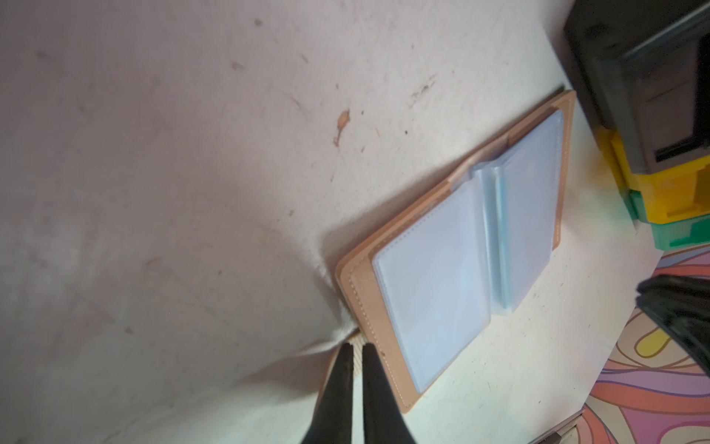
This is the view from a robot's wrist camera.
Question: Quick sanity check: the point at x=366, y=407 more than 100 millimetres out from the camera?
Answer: No.

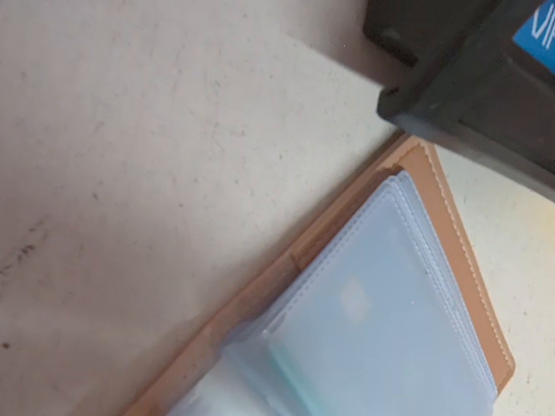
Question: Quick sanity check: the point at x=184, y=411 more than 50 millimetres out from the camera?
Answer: Yes.

